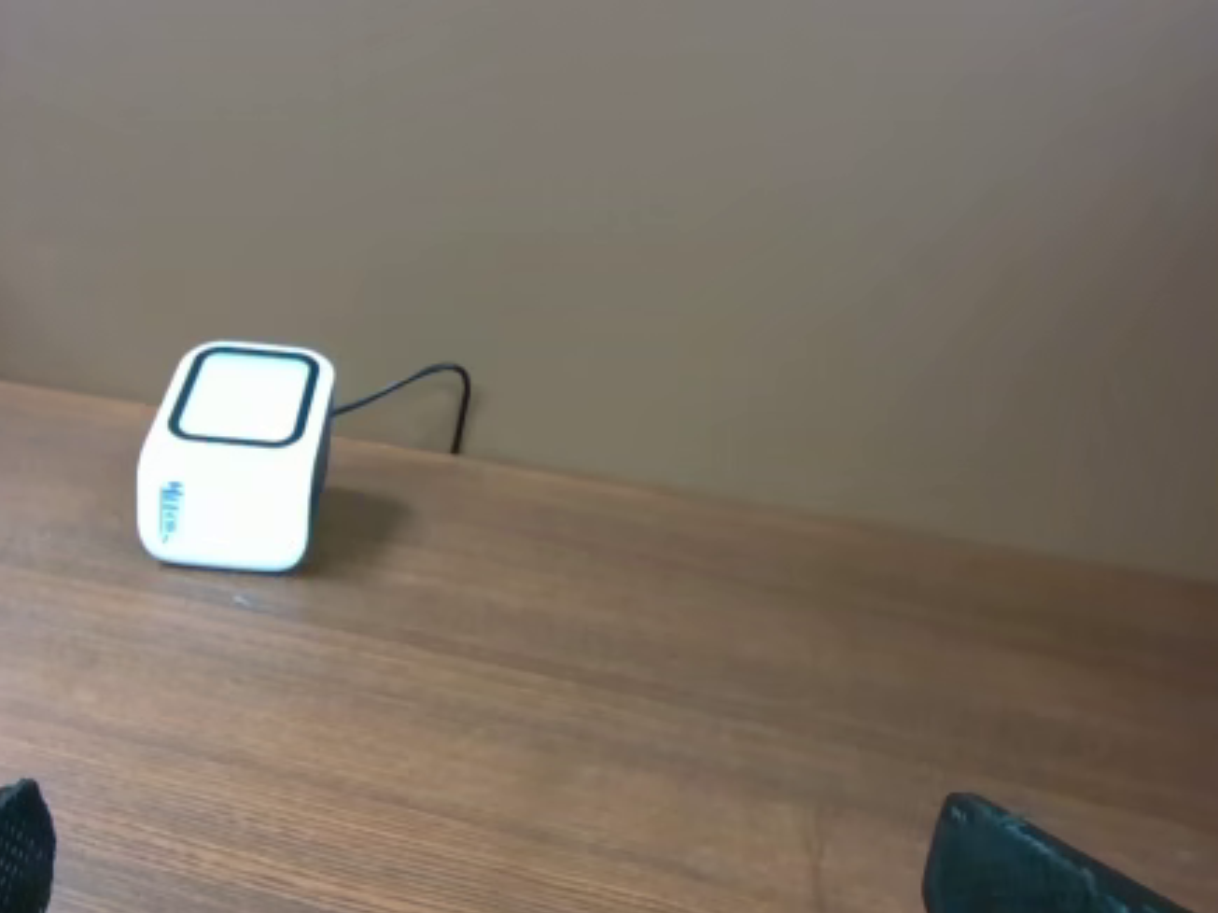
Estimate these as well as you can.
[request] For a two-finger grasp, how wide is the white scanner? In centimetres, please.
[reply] 9.4
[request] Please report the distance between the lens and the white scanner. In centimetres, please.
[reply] 46.5
